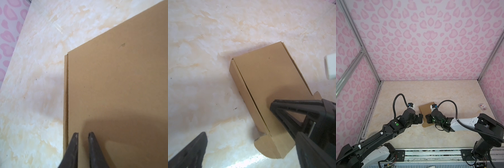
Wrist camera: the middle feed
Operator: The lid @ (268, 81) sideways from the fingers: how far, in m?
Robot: That's 0.041 metres to the right.
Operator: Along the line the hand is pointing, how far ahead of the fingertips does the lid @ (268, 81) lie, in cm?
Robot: Roughly 12.4 centimetres.
